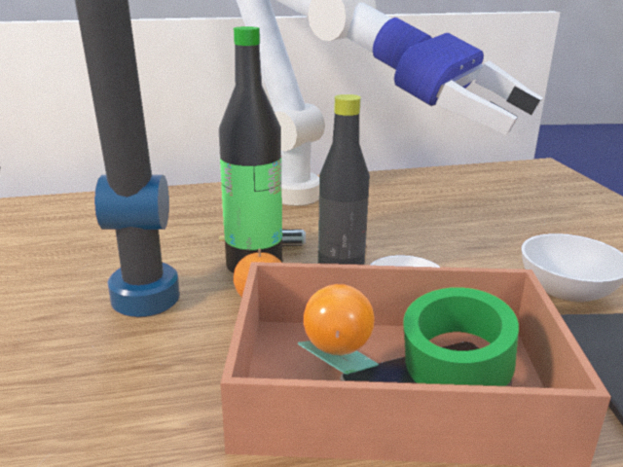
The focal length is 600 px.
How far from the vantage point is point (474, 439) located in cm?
48.5

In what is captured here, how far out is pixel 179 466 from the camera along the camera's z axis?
488mm

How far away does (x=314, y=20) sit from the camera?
2.614ft

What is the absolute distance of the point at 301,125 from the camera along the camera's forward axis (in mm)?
925

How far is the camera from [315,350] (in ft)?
1.778

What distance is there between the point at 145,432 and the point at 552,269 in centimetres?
54.0

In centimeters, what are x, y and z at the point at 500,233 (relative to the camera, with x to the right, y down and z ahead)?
(28.2, -0.1, 89.8)

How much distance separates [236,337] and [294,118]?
0.480 meters

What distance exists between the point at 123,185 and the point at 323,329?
0.266 metres

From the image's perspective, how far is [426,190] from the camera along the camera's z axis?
1052mm

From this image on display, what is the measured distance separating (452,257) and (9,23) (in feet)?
2.579

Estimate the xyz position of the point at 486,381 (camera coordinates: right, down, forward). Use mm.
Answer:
(155, 132, 534)

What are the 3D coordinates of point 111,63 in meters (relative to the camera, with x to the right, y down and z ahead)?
(-0.188, -0.159, 0.558)

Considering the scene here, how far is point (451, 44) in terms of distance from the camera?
0.746 m

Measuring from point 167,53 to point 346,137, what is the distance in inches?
19.61

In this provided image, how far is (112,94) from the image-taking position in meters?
0.572

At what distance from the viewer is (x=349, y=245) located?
725 millimetres

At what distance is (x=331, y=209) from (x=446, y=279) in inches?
6.20
